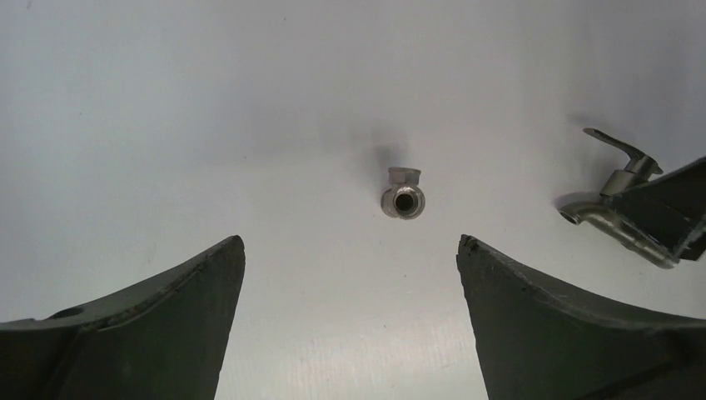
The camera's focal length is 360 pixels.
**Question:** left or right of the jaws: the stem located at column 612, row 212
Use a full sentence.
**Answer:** Relative to the gripper, the stem located at column 612, row 212 is on the right.

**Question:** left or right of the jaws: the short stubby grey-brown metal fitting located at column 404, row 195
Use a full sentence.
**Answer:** Relative to the gripper, the short stubby grey-brown metal fitting located at column 404, row 195 is on the right.

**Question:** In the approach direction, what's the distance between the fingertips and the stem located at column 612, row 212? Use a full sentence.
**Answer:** The approach depth from the fingertips to the stem located at column 612, row 212 is about 10.1cm.

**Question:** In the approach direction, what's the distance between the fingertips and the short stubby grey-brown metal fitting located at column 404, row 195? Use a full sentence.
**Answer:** The approach depth from the fingertips to the short stubby grey-brown metal fitting located at column 404, row 195 is about 9.2cm.

